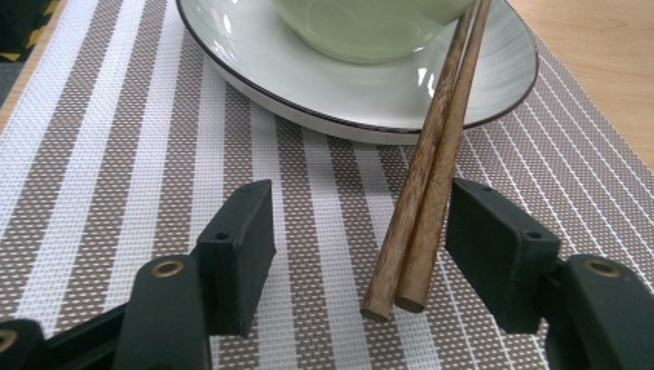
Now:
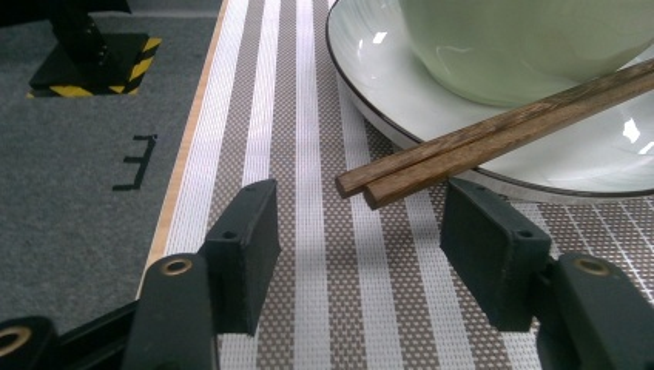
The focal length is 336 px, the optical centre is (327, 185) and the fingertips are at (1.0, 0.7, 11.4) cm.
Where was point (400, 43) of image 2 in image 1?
[260, 3]
